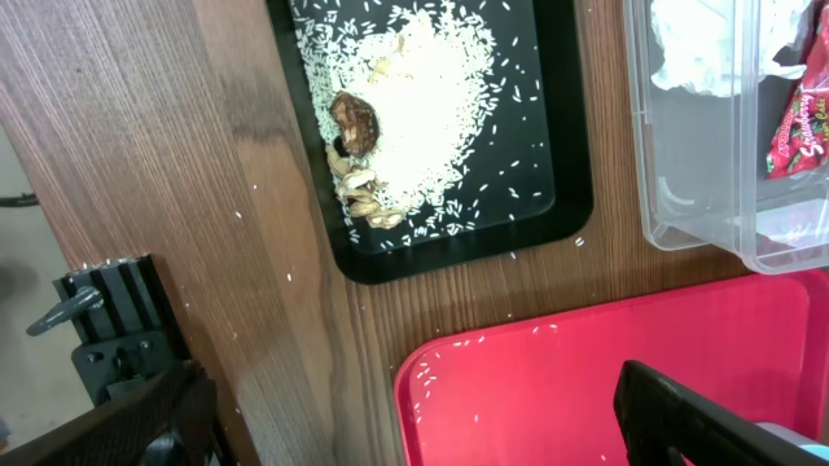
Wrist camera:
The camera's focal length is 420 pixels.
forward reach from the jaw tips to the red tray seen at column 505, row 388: 20.9cm.
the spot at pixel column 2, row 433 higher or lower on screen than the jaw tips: Lower.
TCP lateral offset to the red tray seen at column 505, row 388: Right by 8.2cm.
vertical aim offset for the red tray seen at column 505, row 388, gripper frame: Down by 22.1cm.
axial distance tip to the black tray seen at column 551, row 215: 24.1cm.
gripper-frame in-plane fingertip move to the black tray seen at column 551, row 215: Right by 11.0cm / down by 6.3cm.
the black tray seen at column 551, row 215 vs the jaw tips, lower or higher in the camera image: Higher.
